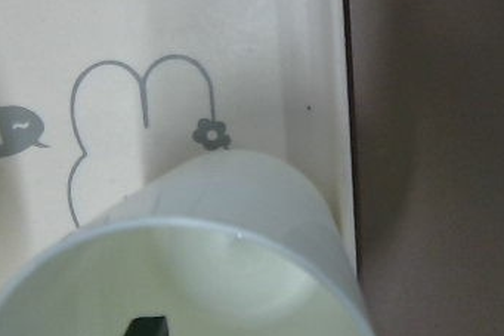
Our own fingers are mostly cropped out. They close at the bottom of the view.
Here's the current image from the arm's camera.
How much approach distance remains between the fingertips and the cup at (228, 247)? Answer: 48 mm
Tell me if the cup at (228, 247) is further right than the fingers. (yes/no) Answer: no
